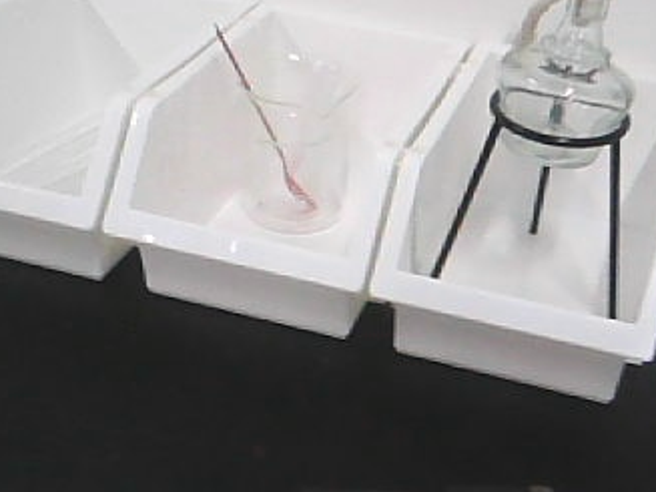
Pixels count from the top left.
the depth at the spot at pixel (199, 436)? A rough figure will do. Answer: 50cm.
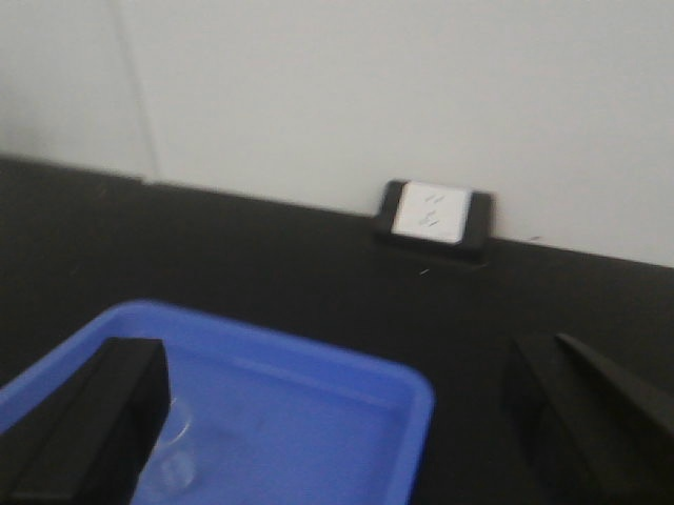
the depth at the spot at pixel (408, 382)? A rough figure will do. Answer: 44cm.
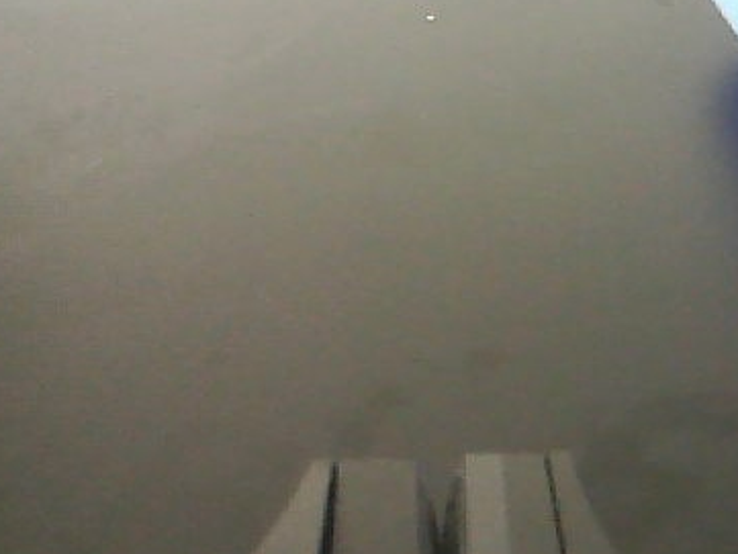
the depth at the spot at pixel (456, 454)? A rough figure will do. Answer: 29cm.
